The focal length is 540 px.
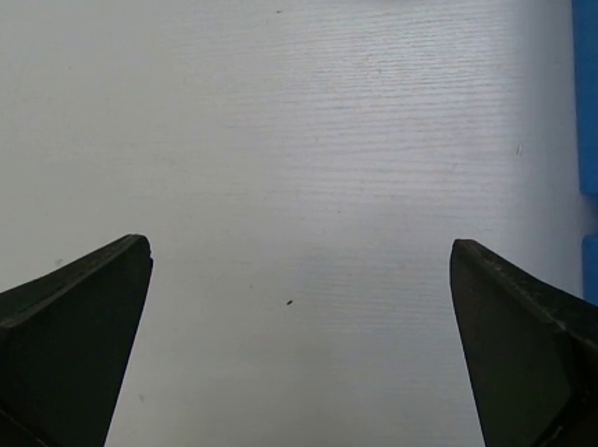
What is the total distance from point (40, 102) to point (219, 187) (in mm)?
140

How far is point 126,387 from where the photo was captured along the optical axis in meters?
0.360

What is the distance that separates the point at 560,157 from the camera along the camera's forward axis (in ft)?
1.030

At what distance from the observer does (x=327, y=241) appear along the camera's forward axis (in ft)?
1.106

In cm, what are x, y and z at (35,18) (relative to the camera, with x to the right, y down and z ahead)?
(-18.1, -14.1, 36.6)

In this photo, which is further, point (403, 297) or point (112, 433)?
point (112, 433)

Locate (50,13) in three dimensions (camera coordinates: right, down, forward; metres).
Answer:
(-0.170, -0.144, 0.364)

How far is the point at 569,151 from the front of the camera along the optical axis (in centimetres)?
31.3

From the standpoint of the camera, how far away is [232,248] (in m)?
0.347

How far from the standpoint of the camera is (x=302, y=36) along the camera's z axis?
0.337m

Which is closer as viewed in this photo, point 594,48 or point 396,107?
point 594,48

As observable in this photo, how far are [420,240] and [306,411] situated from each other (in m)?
0.127

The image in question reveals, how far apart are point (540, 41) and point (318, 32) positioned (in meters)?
0.135

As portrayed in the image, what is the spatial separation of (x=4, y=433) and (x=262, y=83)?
28.3 cm

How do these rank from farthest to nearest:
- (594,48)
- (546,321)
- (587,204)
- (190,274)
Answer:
(190,274) → (587,204) → (594,48) → (546,321)

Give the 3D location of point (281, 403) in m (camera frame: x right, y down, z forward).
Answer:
(-0.010, 0.112, 0.343)

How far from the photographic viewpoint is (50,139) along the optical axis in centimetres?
36.6

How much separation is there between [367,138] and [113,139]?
0.548 feet

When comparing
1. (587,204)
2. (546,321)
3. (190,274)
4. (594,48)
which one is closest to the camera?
(546,321)

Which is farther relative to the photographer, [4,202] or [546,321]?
[4,202]

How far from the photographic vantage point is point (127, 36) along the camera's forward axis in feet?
1.167

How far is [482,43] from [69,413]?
301 mm

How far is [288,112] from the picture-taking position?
33.9 cm
